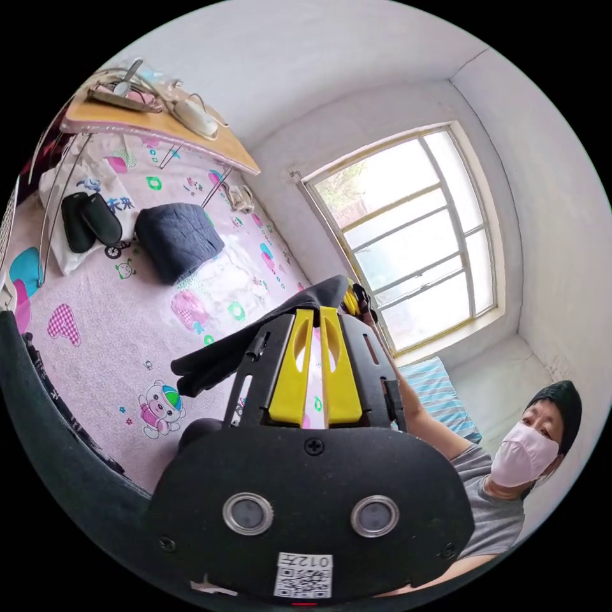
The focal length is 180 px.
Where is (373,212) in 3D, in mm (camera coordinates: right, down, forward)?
(658, -1008, 1606)

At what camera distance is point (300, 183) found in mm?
1389

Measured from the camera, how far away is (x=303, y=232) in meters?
1.62

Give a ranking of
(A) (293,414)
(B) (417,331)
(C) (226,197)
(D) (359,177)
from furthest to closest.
1. (B) (417,331)
2. (D) (359,177)
3. (C) (226,197)
4. (A) (293,414)

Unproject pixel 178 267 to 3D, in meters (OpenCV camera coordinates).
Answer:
(-0.403, -0.136, 0.459)

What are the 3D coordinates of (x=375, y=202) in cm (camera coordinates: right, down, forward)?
(67.1, -110.1, 155.0)

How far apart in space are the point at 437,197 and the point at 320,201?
127.4 centimetres

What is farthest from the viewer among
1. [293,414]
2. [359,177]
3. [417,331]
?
[417,331]

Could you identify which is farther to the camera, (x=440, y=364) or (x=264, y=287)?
(x=440, y=364)

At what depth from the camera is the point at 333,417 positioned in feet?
0.20

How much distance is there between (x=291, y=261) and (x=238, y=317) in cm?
106.8

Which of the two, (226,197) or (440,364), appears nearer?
(226,197)

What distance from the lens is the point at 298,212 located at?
5.029 feet

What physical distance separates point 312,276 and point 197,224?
1374mm

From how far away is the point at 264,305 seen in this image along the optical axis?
996mm

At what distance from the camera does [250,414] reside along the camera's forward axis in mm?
60

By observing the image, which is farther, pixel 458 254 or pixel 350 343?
pixel 458 254

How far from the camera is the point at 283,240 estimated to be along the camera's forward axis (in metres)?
1.69

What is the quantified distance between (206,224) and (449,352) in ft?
9.09

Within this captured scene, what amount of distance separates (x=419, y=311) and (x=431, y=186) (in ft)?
4.92

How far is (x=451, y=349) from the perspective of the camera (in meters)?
1.89

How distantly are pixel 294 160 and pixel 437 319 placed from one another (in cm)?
248.6

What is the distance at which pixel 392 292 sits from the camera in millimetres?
2038
